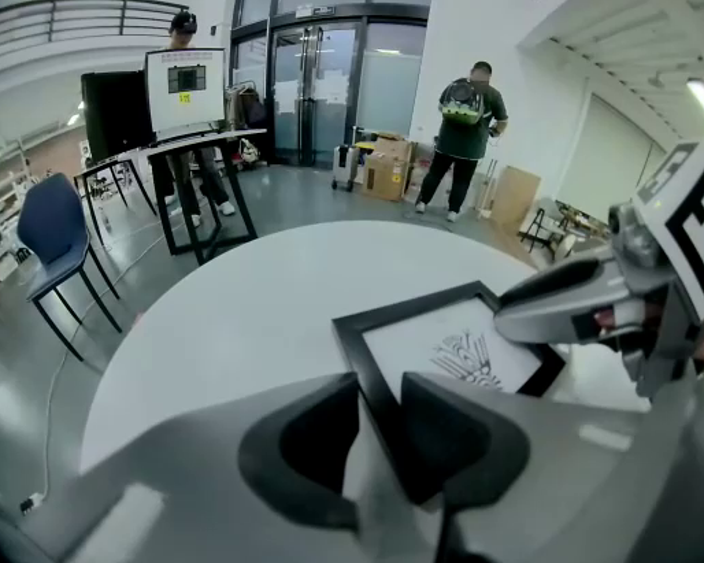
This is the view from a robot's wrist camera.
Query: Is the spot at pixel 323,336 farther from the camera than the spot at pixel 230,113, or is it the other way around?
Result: The spot at pixel 230,113.
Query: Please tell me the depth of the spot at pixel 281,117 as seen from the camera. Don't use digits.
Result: Three hundred five centimetres.
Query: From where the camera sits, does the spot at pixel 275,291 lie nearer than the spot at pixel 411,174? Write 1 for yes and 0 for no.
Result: 1
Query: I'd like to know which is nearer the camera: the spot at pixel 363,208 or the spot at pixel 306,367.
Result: The spot at pixel 306,367.
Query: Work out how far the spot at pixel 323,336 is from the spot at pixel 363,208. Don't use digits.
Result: Two hundred sixteen centimetres.
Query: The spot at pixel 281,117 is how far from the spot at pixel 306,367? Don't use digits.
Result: Four hundred forty-one centimetres.
